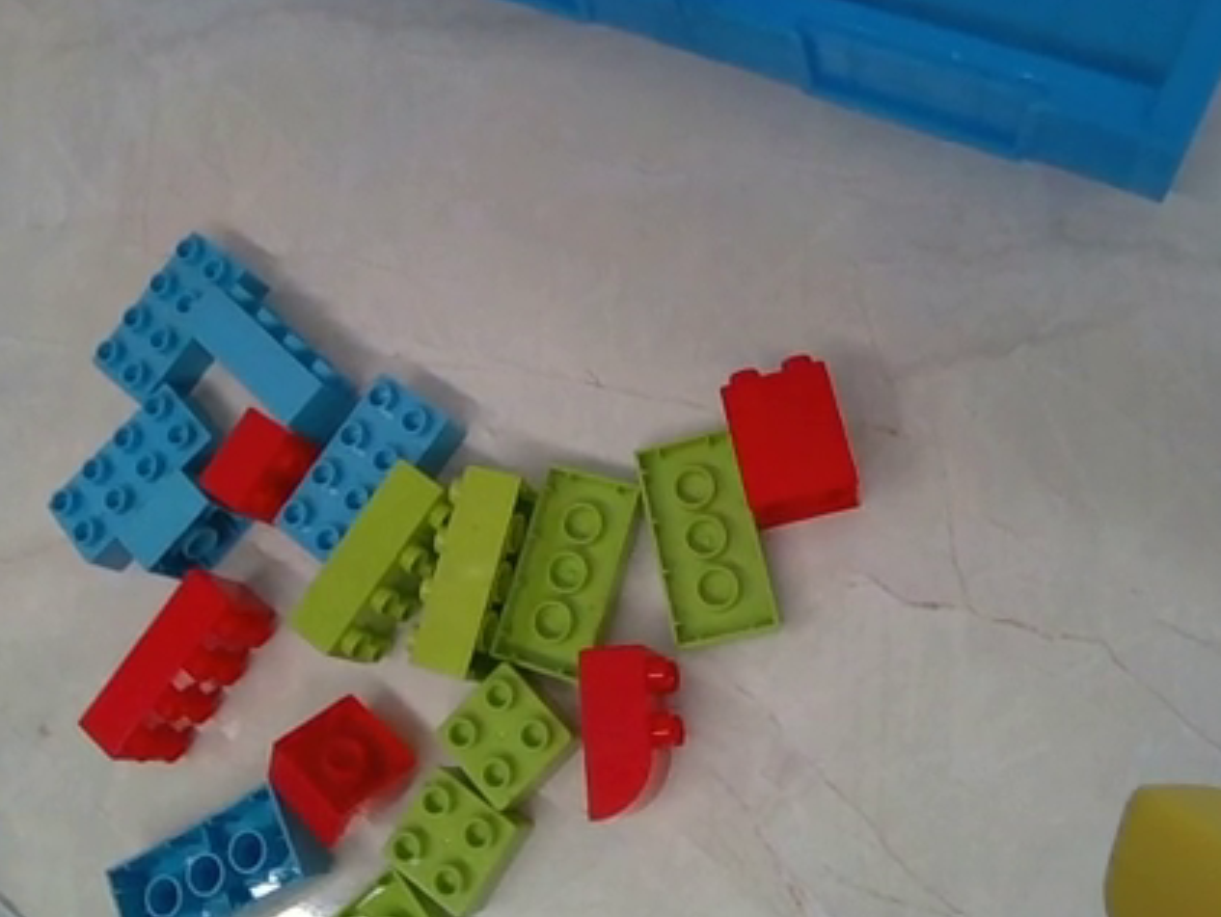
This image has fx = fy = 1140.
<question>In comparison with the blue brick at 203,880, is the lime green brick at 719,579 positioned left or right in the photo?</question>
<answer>right</answer>
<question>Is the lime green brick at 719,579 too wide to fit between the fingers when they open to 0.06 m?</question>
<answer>no</answer>
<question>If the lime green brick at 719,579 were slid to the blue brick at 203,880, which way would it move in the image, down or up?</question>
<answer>down</answer>
